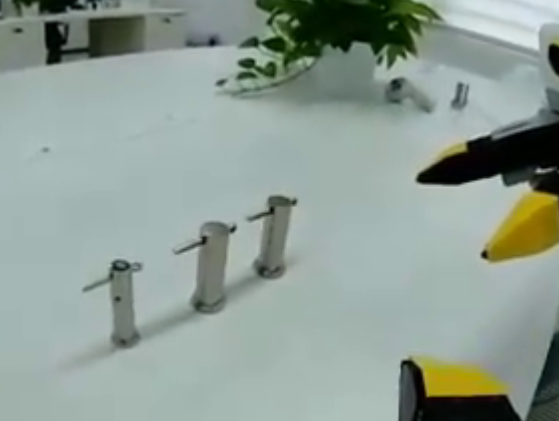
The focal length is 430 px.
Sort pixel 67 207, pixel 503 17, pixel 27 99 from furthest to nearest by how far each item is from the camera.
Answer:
1. pixel 503 17
2. pixel 27 99
3. pixel 67 207

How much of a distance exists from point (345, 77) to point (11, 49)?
2.531 meters

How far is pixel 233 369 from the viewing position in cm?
25.3

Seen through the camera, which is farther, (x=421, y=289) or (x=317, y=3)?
(x=317, y=3)

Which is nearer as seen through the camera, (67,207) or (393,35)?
(67,207)

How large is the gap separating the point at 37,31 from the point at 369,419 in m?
3.064

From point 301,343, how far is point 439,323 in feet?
0.394

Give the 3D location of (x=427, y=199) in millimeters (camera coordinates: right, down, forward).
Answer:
(190, -11, 515)

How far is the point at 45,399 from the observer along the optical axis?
200mm

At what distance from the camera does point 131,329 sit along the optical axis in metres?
0.250

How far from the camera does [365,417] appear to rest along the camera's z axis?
0.234 metres

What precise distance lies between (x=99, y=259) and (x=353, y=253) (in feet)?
0.737

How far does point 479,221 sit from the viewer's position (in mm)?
480

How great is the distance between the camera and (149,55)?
46.27 inches

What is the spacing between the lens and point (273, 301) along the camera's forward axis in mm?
316

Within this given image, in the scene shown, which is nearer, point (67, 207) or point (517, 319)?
point (517, 319)

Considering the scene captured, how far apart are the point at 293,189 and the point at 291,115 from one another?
0.956 feet

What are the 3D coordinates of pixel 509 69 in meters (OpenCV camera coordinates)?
(1.319, -0.715, 2.000)

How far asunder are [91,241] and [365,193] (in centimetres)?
31.5

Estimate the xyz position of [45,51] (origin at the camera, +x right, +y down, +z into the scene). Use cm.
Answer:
(-159.7, -112.5, 247.7)

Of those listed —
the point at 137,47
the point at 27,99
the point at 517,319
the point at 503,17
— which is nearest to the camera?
the point at 517,319

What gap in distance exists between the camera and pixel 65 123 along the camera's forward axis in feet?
1.924

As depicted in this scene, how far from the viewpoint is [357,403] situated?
243 mm
